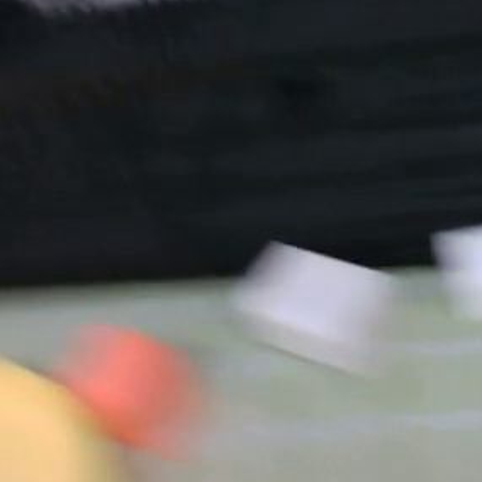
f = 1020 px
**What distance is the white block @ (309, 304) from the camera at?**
It's about 48.8 centimetres away.

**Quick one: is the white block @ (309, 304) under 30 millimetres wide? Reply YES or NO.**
NO

